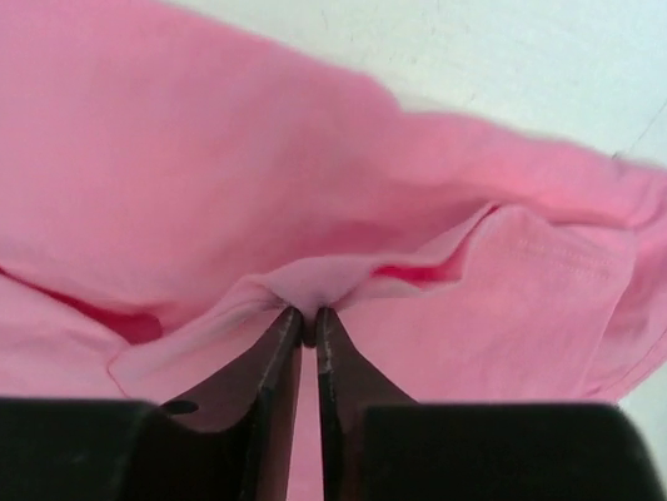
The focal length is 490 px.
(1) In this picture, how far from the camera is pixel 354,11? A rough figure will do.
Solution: 20 cm.
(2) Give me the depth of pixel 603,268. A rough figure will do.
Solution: 21 cm.
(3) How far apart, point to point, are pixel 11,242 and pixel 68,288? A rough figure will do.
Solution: 3 cm.
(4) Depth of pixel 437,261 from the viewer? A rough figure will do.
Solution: 21 cm.
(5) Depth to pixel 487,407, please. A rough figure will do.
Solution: 3 cm.
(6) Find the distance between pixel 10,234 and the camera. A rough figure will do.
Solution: 22 cm.
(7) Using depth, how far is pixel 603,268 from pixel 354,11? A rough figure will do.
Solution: 15 cm.
